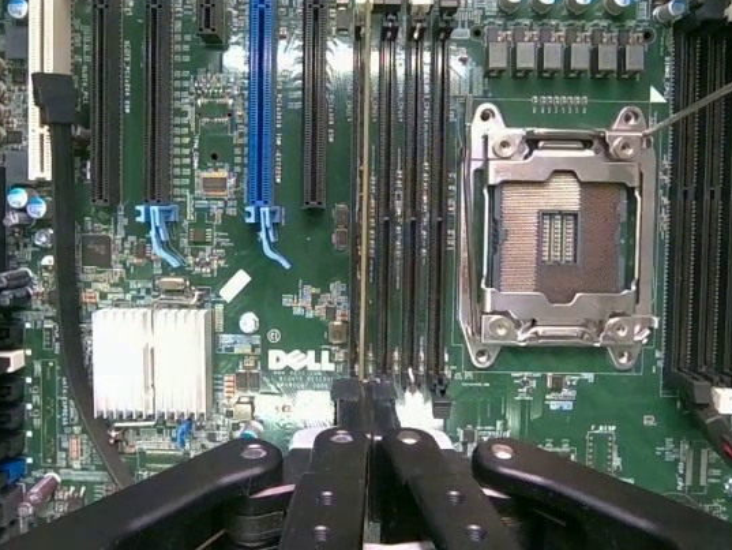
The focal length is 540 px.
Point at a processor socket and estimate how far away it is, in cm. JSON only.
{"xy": [556, 228], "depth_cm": 20.7}
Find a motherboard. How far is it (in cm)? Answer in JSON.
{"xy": [371, 154], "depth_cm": 20.8}
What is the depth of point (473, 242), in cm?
20.8
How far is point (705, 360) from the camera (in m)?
0.21
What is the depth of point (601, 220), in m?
0.21
